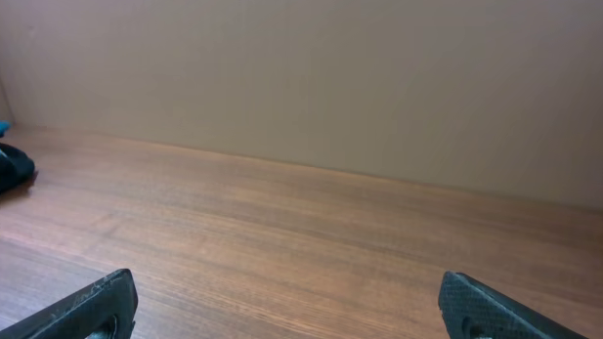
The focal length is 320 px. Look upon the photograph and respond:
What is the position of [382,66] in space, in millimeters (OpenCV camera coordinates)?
(137, -173, 537)

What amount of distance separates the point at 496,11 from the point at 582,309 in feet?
1.304

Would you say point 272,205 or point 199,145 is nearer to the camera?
point 272,205

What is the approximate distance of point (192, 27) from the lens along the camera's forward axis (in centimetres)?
60.9

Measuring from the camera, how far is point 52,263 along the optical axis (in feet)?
1.201

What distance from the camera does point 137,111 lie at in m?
0.731

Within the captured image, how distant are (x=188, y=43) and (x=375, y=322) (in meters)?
0.590

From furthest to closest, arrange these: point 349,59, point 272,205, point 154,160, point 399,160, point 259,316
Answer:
point 154,160 > point 399,160 > point 349,59 > point 272,205 > point 259,316

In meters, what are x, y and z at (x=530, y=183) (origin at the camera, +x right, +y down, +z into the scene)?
(0.389, 0.023, 0.543)

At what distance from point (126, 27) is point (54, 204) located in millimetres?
389

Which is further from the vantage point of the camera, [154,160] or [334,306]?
[154,160]

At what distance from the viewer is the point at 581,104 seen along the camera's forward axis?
0.478 meters

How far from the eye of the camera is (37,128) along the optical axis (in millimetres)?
815

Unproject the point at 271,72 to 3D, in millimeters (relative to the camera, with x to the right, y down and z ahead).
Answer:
(-57, -183, 599)

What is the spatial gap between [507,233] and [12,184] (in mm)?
788

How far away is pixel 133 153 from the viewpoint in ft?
2.240

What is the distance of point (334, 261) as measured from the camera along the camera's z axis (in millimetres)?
392

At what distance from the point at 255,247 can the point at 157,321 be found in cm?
14.2

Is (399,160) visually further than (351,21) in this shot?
Yes

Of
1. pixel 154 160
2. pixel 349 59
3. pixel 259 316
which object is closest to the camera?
pixel 259 316

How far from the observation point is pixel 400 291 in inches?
13.83

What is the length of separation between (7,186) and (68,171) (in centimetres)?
9.6

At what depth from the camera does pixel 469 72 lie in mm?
503
